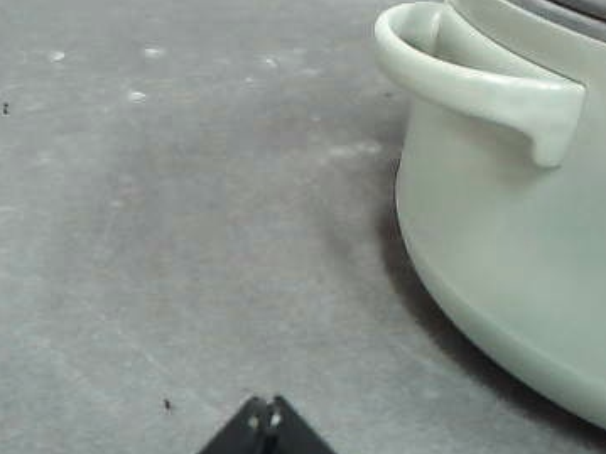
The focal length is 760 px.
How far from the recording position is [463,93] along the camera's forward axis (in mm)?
208

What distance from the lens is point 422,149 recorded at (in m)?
0.29

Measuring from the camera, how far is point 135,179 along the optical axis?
1.280 ft

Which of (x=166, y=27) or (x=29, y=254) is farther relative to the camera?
(x=166, y=27)

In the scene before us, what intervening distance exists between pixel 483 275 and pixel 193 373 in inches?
4.28

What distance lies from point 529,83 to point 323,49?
366mm

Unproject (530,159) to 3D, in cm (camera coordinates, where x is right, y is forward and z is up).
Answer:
(6.5, 22.5, 1.9)

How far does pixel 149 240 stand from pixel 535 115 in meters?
0.19

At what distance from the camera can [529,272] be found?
23.9 cm

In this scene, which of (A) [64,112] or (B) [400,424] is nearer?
(B) [400,424]

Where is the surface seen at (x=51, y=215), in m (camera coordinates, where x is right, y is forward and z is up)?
(-0.119, 0.358, 0.006)

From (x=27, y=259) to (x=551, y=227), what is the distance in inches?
8.55

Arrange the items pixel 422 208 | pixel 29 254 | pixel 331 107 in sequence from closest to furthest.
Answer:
pixel 422 208
pixel 29 254
pixel 331 107

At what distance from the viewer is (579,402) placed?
24.3 cm

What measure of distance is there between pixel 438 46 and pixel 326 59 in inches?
11.31

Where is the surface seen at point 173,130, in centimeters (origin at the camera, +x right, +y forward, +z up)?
(-7.4, 43.9, 5.5)

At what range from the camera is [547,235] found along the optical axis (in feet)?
0.75

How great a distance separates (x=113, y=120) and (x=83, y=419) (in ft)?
0.76

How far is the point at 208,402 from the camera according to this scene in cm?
26.6

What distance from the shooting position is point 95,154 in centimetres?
41.0

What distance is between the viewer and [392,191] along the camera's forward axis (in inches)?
15.54

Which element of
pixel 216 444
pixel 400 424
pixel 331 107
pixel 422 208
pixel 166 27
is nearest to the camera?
pixel 216 444

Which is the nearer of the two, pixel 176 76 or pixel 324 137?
pixel 324 137
